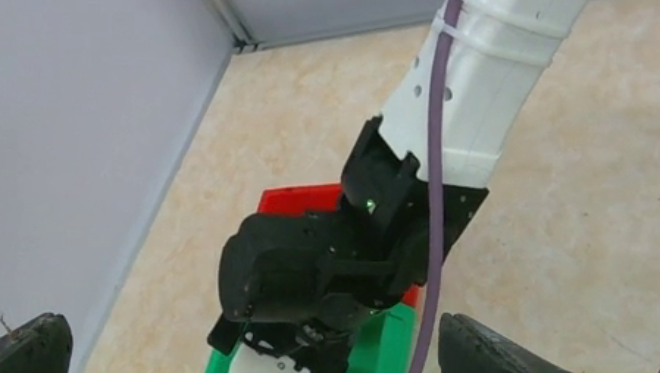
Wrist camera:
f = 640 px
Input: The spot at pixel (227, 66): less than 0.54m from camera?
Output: No
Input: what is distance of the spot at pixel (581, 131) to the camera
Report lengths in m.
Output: Roughly 0.695m
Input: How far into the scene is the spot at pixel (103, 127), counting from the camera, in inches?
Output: Roughly 33.8in
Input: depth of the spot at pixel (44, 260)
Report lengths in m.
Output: Roughly 0.768m
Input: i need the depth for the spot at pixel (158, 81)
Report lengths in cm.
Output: Roughly 95.4cm
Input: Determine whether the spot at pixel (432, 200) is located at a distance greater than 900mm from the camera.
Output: No
